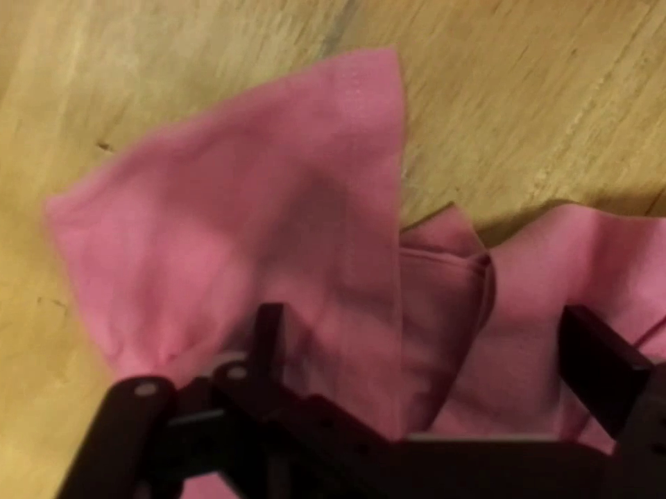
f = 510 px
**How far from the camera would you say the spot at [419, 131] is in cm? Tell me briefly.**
Around 16.1 cm.

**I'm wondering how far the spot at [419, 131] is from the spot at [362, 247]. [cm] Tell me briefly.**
My estimate is 4.1 cm.

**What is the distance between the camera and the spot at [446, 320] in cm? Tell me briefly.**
Estimated at 16.8 cm.

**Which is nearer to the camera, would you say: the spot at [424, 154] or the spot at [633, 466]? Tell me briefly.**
That would be the spot at [633, 466].

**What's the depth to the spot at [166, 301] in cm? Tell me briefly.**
Somewhere near 16.5 cm.

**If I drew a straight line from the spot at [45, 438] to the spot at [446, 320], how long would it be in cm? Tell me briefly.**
Around 15.3 cm, point to point.

